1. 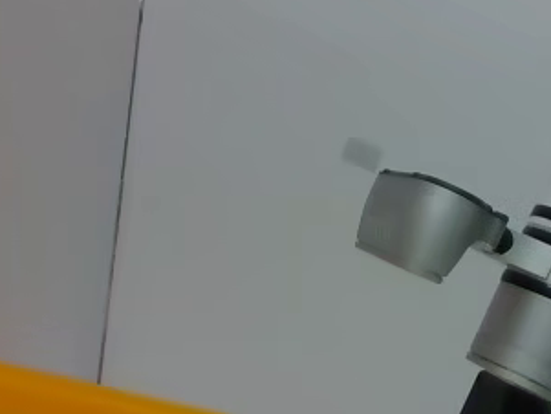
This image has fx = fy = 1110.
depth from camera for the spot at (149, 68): About 0.936 meters.
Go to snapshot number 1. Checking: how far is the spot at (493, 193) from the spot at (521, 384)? About 0.378 meters.
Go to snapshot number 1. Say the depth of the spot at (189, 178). About 0.932 meters.
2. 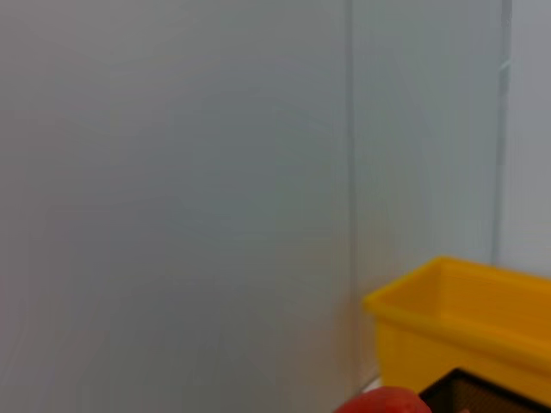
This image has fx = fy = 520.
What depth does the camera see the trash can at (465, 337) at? About 0.390 meters.
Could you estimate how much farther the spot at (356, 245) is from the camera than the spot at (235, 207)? About 0.113 meters.
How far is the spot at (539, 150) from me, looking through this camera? About 0.746 meters.
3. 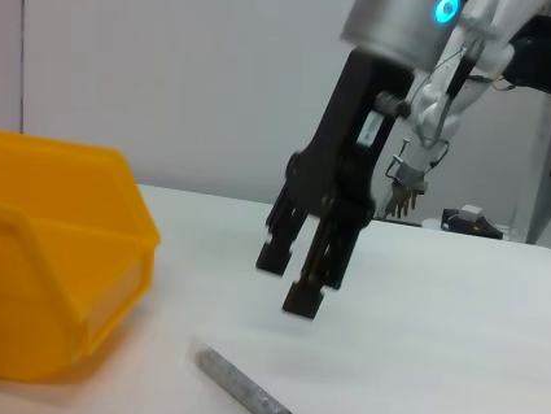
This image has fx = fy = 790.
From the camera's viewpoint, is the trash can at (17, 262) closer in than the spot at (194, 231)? Yes.
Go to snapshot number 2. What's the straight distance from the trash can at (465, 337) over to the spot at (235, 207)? About 0.197 meters.
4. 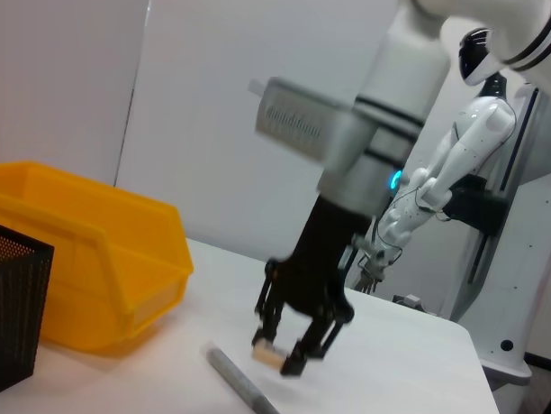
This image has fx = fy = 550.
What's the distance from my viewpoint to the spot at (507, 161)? About 2.036 meters.
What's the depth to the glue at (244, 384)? About 0.478 meters.
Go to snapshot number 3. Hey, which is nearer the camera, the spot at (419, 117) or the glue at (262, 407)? The glue at (262, 407).
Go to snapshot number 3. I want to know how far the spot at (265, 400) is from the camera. About 0.472 meters.
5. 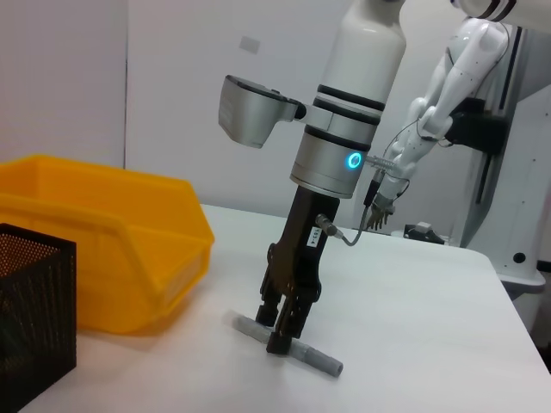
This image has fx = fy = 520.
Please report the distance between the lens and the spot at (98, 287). About 0.458 meters.
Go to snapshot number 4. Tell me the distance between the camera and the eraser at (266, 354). About 0.470 meters.
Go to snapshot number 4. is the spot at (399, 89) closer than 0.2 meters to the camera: No.
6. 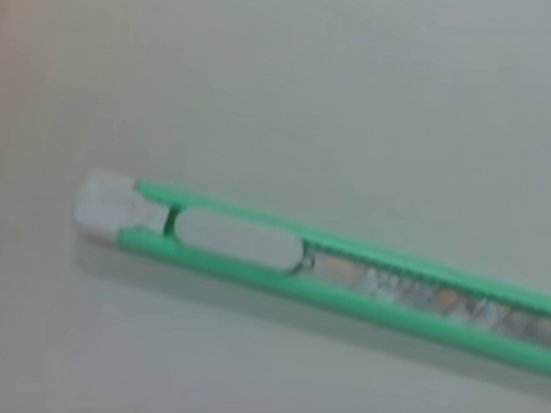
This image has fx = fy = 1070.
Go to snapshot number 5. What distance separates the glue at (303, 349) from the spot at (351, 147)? About 0.185 meters.
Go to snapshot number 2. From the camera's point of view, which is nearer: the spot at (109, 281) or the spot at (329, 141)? The spot at (109, 281).
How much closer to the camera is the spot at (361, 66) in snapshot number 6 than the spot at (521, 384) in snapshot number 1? 0.254 meters.
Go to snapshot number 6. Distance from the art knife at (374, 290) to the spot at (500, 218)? About 0.033 meters.
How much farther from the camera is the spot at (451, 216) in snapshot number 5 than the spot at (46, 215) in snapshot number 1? 1.705 meters.
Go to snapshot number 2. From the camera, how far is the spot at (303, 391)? About 0.427 meters.
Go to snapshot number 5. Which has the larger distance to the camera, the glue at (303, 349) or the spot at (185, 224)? The spot at (185, 224).
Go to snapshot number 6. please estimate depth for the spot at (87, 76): About 0.261 meters.
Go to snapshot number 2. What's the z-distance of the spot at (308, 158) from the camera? About 0.393 meters.
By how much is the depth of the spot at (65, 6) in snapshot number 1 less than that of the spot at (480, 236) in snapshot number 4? 1.287 meters.
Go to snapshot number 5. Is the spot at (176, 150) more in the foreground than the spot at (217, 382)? No.
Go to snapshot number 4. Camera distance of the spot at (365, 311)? About 0.766 meters.
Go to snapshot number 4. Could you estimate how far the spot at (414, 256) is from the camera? About 2.565 meters.
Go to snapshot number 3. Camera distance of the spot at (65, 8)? About 0.855 meters.
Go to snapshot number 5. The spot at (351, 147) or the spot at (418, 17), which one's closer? The spot at (351, 147).
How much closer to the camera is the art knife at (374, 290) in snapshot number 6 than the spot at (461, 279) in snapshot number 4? 1.907 meters.
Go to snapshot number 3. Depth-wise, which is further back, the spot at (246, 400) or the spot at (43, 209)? The spot at (43, 209).
